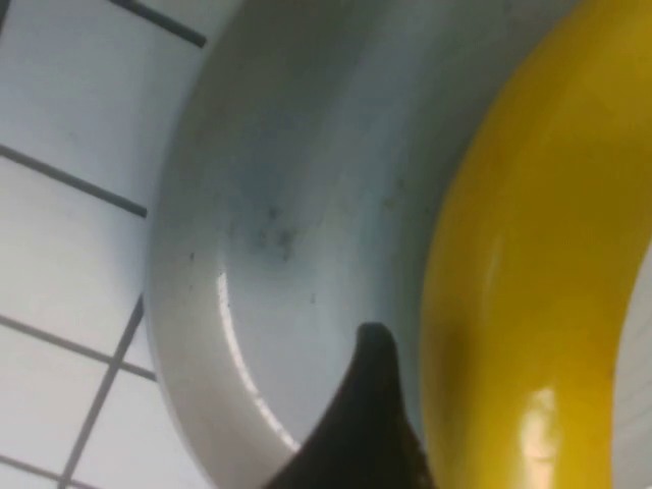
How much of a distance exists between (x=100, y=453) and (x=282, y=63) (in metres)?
0.113

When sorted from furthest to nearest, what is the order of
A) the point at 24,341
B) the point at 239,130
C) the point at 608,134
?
the point at 24,341 → the point at 239,130 → the point at 608,134

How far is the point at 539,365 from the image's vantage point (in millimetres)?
105

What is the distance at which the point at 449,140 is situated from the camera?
137mm

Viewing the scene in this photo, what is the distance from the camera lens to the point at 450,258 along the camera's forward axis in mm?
110

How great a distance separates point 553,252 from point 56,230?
0.109 meters

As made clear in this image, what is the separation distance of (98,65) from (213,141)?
30mm

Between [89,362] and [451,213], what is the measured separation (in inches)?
3.94

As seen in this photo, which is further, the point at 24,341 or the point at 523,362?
the point at 24,341

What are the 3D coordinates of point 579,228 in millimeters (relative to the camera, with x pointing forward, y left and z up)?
(103, -42, 5)

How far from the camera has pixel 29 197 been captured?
0.141 m

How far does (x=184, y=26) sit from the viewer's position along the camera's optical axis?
0.129 meters

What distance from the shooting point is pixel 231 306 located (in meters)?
0.146

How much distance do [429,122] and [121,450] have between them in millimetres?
116

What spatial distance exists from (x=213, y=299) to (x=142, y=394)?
0.125 feet

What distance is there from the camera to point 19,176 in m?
0.140

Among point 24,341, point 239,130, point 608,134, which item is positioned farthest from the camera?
point 24,341

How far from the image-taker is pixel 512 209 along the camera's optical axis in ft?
0.332

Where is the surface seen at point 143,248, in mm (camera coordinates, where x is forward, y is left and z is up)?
(147, 43, 2)

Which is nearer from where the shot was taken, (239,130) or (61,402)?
(239,130)

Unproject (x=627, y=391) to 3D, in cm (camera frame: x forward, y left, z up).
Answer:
(16.4, -8.0, -3.5)

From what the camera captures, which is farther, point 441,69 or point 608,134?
point 441,69

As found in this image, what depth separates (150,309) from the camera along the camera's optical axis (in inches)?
5.14
